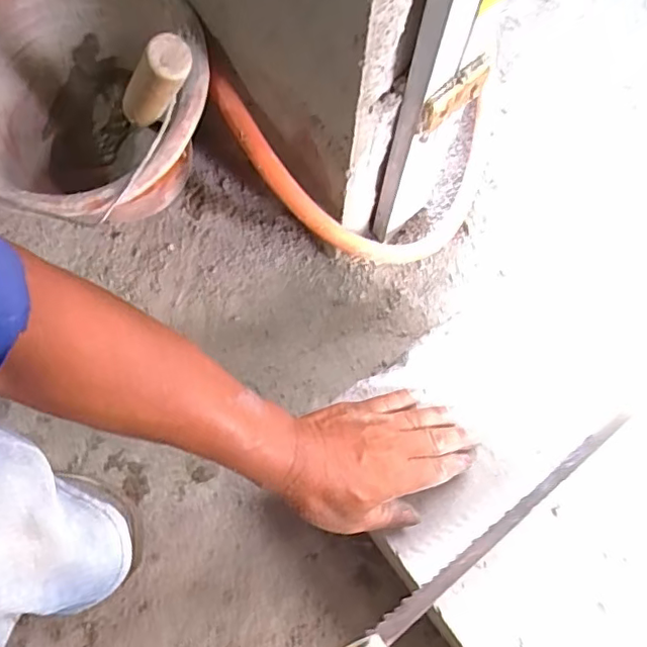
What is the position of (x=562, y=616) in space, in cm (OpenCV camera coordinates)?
(18.6, 22.8, 45.6)

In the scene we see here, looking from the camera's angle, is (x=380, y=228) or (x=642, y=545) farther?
(x=380, y=228)

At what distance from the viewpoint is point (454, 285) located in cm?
65.0

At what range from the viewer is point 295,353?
0.62 metres

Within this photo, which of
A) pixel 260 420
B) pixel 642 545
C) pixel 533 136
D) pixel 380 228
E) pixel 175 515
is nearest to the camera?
pixel 260 420

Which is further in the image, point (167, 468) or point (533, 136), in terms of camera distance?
point (533, 136)

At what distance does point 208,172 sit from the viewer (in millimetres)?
680

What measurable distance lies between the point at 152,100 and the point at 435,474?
0.36 metres

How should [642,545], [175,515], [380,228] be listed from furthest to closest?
1. [380,228]
2. [175,515]
3. [642,545]

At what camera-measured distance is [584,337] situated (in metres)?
0.63

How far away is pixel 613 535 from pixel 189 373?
1.202 feet

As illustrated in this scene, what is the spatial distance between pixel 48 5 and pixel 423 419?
0.53 metres

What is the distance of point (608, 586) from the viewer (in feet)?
1.51

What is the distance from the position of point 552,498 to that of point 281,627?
270 mm

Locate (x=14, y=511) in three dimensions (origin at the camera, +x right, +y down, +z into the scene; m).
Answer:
(-0.120, 0.073, 0.227)

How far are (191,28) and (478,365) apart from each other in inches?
15.28

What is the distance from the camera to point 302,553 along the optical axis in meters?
0.56

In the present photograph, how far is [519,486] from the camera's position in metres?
0.49

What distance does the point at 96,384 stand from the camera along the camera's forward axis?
316 mm

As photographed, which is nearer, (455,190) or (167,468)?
(167,468)

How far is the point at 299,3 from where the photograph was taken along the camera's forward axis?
1.284 feet

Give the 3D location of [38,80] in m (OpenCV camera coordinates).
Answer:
(-0.303, -0.259, 0.624)

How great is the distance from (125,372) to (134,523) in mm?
271
